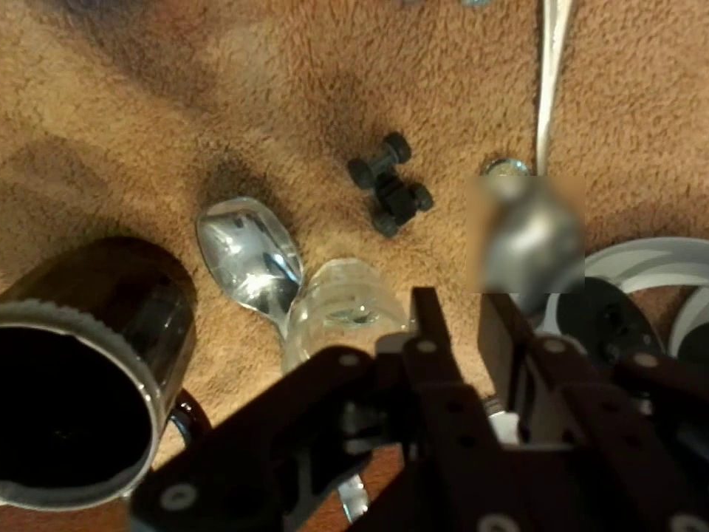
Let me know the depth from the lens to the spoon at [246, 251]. 221 millimetres.
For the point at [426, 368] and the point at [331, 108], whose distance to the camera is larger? The point at [331, 108].
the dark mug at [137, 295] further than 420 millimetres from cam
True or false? False.
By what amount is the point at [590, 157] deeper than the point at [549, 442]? 126 millimetres.
